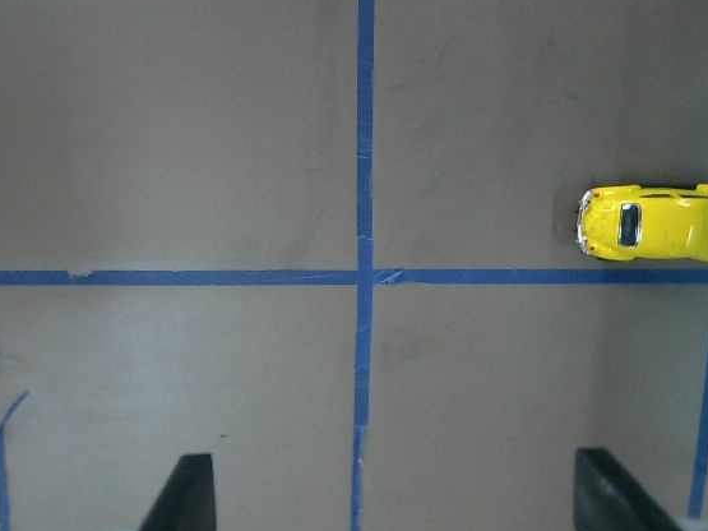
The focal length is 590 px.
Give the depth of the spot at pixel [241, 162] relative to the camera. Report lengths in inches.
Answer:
14.5in
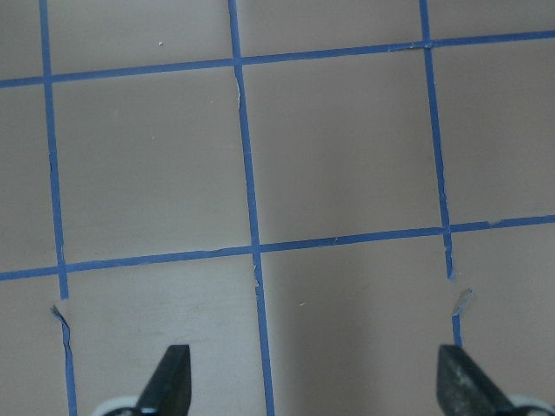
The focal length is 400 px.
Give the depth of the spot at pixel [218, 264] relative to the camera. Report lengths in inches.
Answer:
19.9in
